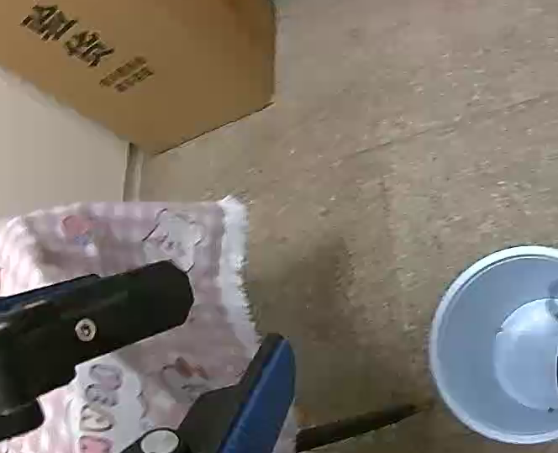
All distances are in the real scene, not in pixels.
Measured point to point, the spot at <136, 92> and the spot at <299, 324> are 667 mm apart.
The distance from the camera to the spot at <465, 155> is 943 mm.
Comparing the spot at <453, 183> and the spot at <333, 69>, the more distant object is the spot at <333, 69>.
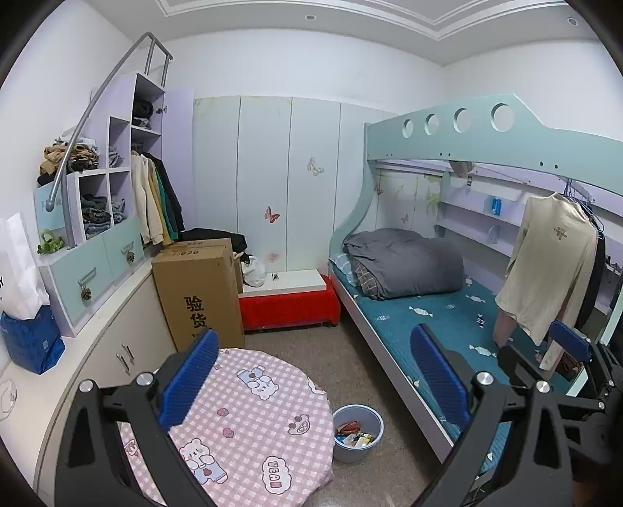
Measured point to point, the spot at <234, 277> and the spot at <474, 330> are 1551 mm apart.
The distance from the camera to the spot at <484, 334> is 1130 mm.
Comparing the spot at <297, 342> and the spot at <474, 330>, the more distant object is the spot at <297, 342>.
